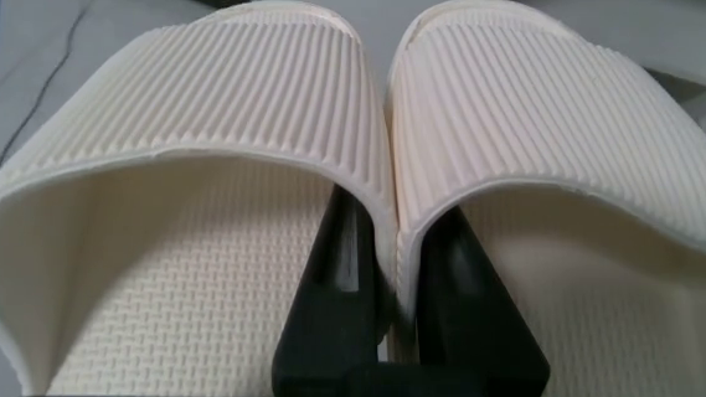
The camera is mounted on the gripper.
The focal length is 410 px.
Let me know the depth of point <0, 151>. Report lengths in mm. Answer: 901 mm
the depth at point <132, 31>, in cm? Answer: 109.6 cm
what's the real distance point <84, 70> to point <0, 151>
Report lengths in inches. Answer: 10.8 in
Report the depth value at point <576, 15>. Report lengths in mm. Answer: 522 mm
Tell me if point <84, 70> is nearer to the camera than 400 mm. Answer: Nope
